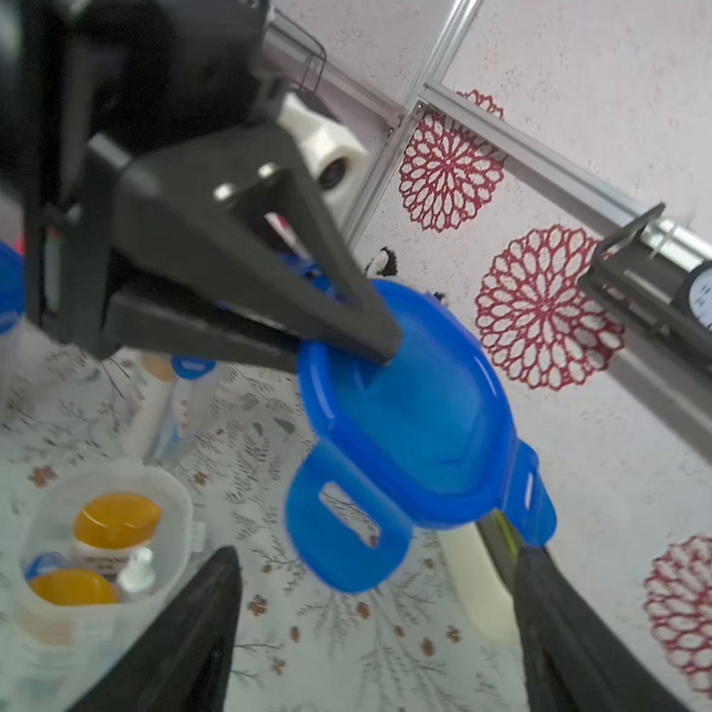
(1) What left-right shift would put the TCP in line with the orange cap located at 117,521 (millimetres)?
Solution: The horizontal offset in the image from the tool tip to the orange cap located at 117,521 is 150 mm to the left.
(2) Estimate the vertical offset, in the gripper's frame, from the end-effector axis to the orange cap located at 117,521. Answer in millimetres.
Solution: The up/down offset of the orange cap located at 117,521 from the tool axis, in the end effector's frame, is 102 mm down.
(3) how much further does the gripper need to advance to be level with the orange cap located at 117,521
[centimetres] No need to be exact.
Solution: Measured along the approach axis, the fingertips are short of the orange cap located at 117,521 by 10 cm.
